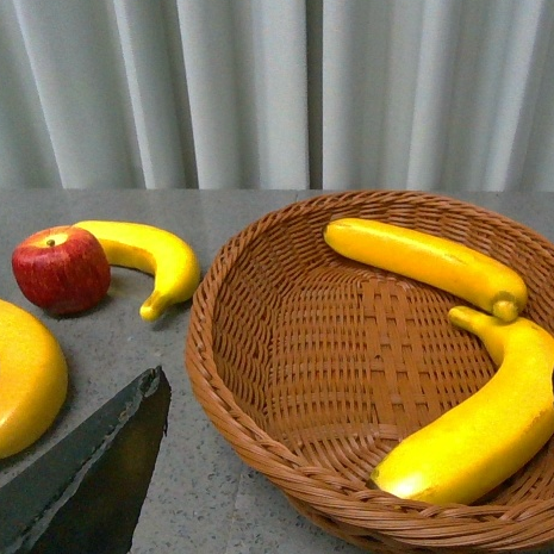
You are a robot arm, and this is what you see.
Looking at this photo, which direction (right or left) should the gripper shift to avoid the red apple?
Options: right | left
right
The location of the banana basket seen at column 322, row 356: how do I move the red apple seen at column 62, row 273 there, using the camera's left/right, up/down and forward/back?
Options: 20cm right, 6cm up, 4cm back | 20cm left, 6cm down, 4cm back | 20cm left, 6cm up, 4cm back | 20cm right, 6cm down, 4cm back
20cm right, 6cm down, 4cm back
